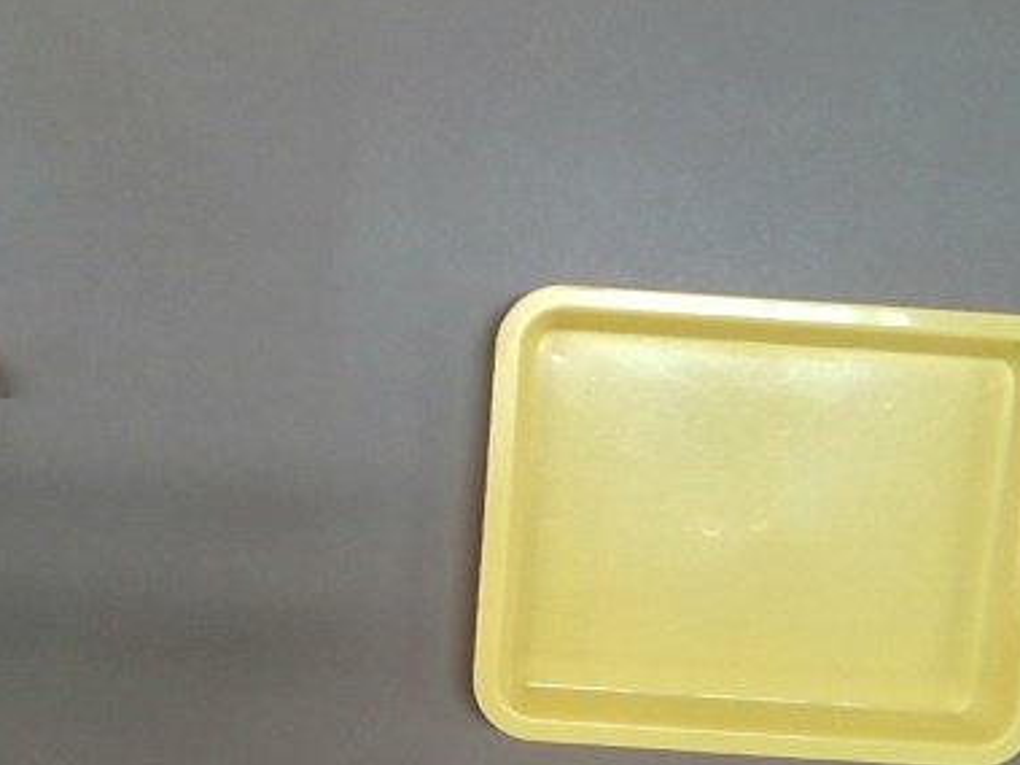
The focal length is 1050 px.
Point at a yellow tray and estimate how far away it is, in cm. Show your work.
Position in the image: (773, 529)
Edges: (763, 752), (794, 304)
Apparent size = sqrt((794 - 763)^2 + (752 - 304)^2) = 449 px
True size ≈ 26.1 cm
Distance = focal length * true size / apparent size = 1050 * 26.1 / 449 = 61.0 cm
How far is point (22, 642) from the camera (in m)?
0.64
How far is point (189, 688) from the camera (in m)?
0.64
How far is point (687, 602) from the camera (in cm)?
62.8
